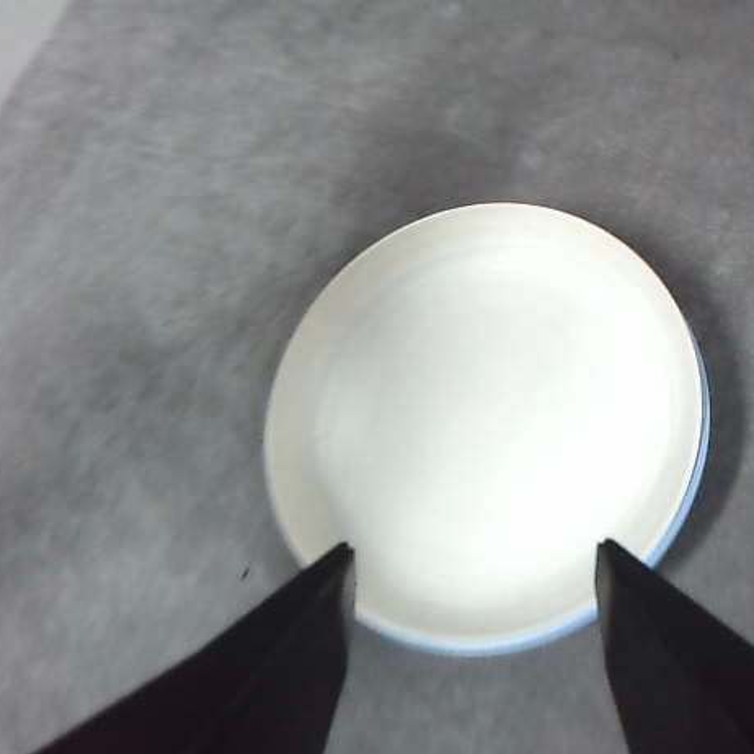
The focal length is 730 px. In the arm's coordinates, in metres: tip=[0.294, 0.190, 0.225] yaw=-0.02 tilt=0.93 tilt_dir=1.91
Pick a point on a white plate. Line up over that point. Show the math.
White plate: pixel (488, 400)
Spot straight below the gripper: (689, 684)
Error right in the picture ≈ -0.076 m
Error up in the picture ≈ 0.128 m
Picture right, in the arm's axes = (cos(yaw), sin(yaw)) = (cos(-0.02), sin(-0.02)) = (1.000, -0.020)
Picture up, in the arm's axes = (-sin(yaw), cos(yaw)) = (0.020, 1.000)
Move = error right × picture right + error up × picture up = -0.076 × (1.000, -0.020) + 0.128 × (0.020, 1.000) = (-0.073, 0.130) m
New position = tip + move = (0.294, 0.190) + (-0.073, 0.130) = (0.221, 0.320) m
Length of the move = √((-0.073)² + 0.130²) = 0.149 m
Already lined up (within 0.02 m)? 0.149 ≥ 0.02, so no
